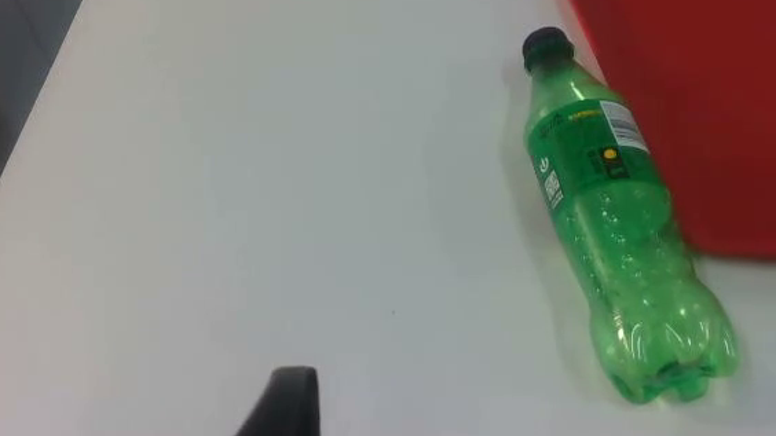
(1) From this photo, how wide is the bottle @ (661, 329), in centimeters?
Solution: Around 5.8 centimeters.
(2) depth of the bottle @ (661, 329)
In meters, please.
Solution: Around 0.392 meters.
